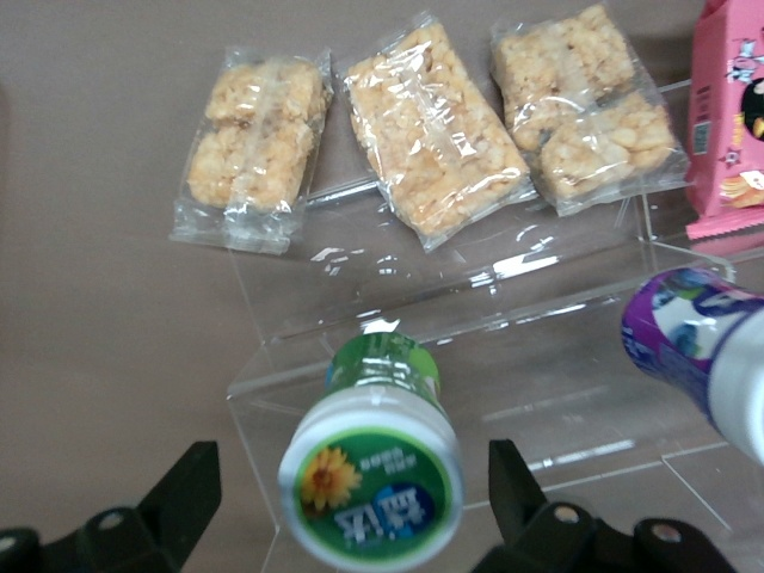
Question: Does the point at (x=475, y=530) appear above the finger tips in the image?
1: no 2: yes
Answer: 1

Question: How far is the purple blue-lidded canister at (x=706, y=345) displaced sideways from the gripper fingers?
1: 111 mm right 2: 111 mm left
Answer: 1

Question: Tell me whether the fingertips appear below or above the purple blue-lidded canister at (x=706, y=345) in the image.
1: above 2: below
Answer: 2

